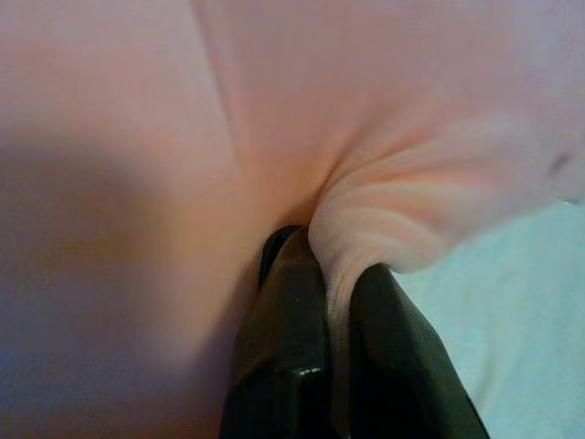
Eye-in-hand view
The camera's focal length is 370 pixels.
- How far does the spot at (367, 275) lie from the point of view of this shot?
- 2.7 inches
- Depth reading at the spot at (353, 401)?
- 2.5 inches
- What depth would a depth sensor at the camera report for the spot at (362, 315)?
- 2.5 inches
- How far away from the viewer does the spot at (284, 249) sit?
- 3.1 inches
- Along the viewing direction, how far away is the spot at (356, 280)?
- 2.7 inches
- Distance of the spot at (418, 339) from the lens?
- 2.4 inches
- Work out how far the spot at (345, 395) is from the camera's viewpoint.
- 2.5 inches
